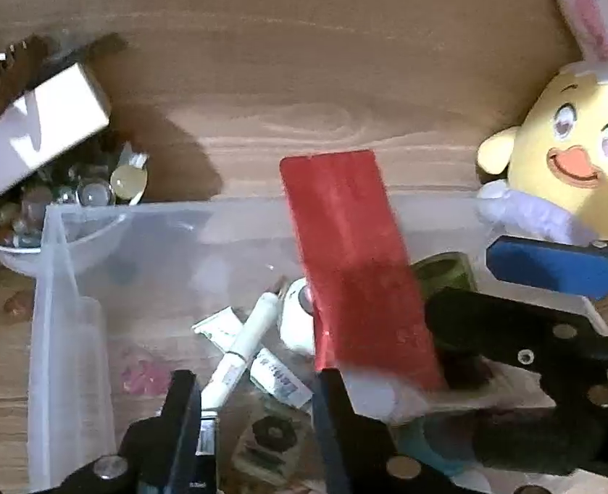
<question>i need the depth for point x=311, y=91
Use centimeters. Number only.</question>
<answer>29.2</answer>
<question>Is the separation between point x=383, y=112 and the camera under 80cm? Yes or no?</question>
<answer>yes</answer>
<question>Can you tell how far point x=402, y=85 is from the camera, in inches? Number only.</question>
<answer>12.2</answer>
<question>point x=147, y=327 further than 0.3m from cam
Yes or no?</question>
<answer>no</answer>
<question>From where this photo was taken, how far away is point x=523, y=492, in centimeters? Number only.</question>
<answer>6.7</answer>
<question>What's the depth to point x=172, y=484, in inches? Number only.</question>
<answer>2.8</answer>
